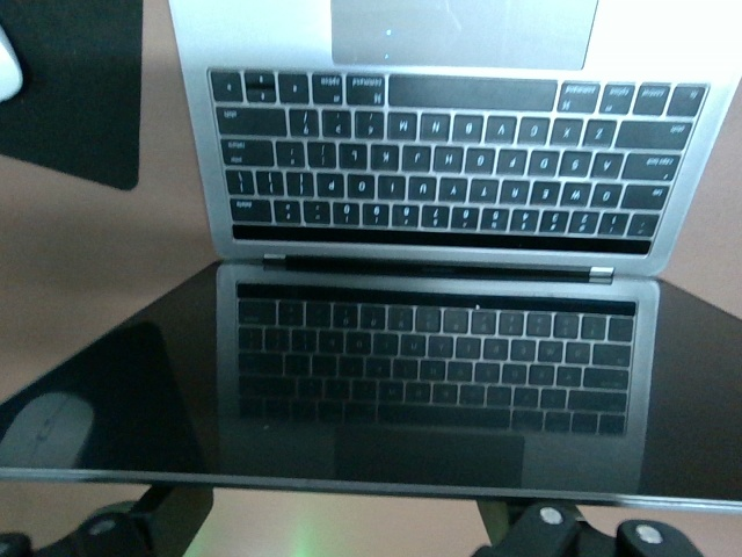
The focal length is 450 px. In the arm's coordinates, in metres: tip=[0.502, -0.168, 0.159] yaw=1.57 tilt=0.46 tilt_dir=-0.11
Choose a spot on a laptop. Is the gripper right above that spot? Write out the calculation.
Laptop: at (449, 185)
Going straight down, the gripper lands at: (364, 303)
Gap right in the image ≈ 0.049 m
Gap up in the image ≈ 0.047 m
Image right, in the arm's axes = (cos(yaw), sin(yaw)) = (cos(1.57), sin(1.57)) = (0.001, 1.000)
Image up, in the arm's axes = (-sin(yaw), cos(yaw)) = (-1.000, 0.001)
Move = gap right × image right + gap up × image up = 0.049 × (0.001, 1.000) + 0.047 × (-1.000, 0.001) = (-0.047, 0.049) m
Goal = tip + move = (0.502, -0.168) + (-0.047, 0.049) = (0.455, -0.119) m
Length of the move = √((-0.047)² + 0.049²) = 0.068 m
Lined up (within 0.02 m)? 0.068 ≥ 0.02, so no
